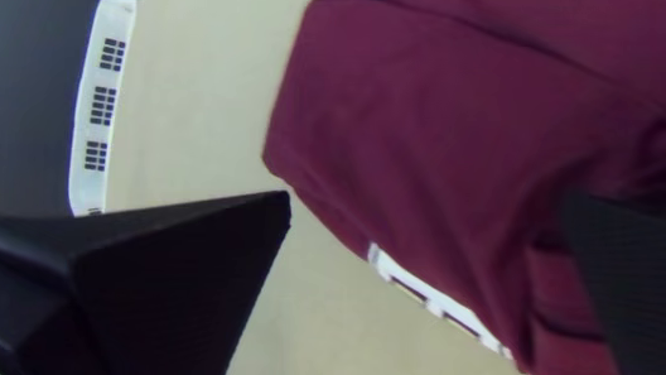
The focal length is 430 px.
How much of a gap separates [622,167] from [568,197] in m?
0.039

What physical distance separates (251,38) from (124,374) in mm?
342

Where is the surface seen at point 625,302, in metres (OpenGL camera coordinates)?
(0.055, -0.026, -0.070)

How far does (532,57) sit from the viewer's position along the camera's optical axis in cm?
14.2

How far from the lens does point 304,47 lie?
258mm

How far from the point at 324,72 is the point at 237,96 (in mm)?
155

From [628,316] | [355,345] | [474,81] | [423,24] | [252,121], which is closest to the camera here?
[628,316]

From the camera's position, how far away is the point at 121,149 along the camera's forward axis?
657 mm

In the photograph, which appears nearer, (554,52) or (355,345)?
(554,52)

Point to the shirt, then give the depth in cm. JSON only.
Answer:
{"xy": [453, 83], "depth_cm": 17.1}

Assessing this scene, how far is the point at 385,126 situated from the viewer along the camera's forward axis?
0.675 feet

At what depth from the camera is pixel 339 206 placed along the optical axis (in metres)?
0.235

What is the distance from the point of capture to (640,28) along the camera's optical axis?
11.1 cm

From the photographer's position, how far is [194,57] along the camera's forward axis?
448 millimetres

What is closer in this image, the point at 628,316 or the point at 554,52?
the point at 628,316

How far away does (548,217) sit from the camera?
0.447 feet

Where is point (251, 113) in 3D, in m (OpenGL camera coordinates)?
(-0.069, 0.059, -0.355)
